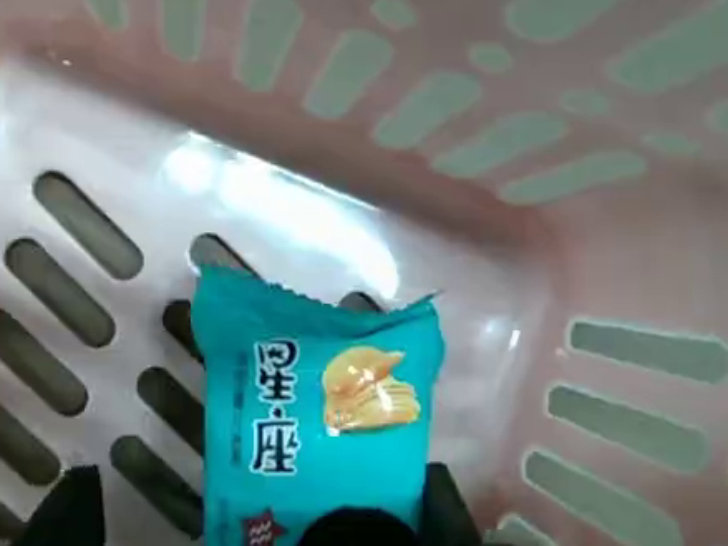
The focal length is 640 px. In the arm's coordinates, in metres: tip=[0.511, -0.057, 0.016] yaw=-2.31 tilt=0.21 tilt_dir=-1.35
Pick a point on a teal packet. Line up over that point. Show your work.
Teal packet: pixel (315, 467)
Going straight down, the gripper lands at: (264, 478)
Error right in the picture ~ 0.008 m
Error up in the picture ~ 0.012 m
Picture right, in the arm's axes = (cos(yaw), sin(yaw)) = (cos(-2.31), sin(-2.31)) = (-0.674, -0.739)
Picture up, in the arm's axes = (-sin(yaw), cos(yaw)) = (0.739, -0.674)
Move = error right * picture right + error up * picture up = 0.008 * (-0.674, -0.739) + 0.012 * (0.739, -0.674) = (0.003, -0.014) m
Goal = tip + move = (0.511, -0.057) + (0.003, -0.014) = (0.514, -0.071) m
Length of the move = sqrt(0.003**2 + (-0.014)**2) = 0.014 m
Lined up already (within 0.02 m)? 0.014 < 0.02, so yes
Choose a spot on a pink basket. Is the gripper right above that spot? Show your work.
Pink basket: pixel (630, 233)
Going straight down, the gripper lands at: (264, 478)
Error right in the picture ~ 0.073 m
Error up in the picture ~ 0.057 m
Picture right, in the arm's axes = (cos(yaw), sin(yaw)) = (cos(-2.31), sin(-2.31)) = (-0.674, -0.739)
Picture up, in the arm's axes = (-sin(yaw), cos(yaw)) = (0.739, -0.674)
Move = error right * picture right + error up * picture up = 0.073 * (-0.674, -0.739) + 0.057 * (0.739, -0.674) = (-0.007, -0.092) m
Goal = tip + move = (0.511, -0.057) + (-0.007, -0.092) = (0.504, -0.149) m
Length of the move = sqrt((-0.007)**2 + (-0.092)**2) = 0.092 m
Lined up (within 0.02 m)? 0.092 >= 0.02, so no
